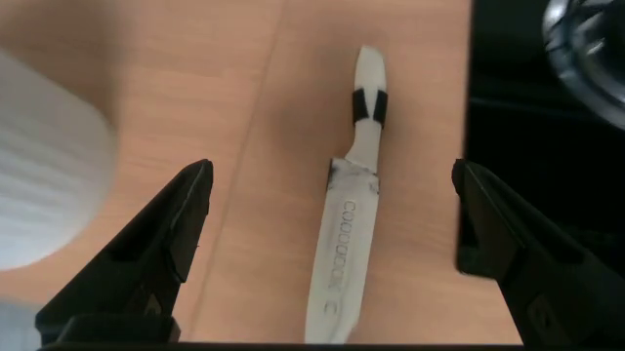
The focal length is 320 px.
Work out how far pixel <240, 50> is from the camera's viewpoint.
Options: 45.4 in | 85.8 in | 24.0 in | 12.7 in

12.7 in

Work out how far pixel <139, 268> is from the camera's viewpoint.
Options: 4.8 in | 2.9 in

2.9 in

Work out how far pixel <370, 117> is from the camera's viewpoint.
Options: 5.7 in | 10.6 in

10.6 in

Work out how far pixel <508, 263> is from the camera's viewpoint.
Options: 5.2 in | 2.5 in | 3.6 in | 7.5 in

3.6 in

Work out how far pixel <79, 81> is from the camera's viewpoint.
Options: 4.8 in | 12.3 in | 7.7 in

12.3 in

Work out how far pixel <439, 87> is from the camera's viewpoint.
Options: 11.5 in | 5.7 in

11.5 in

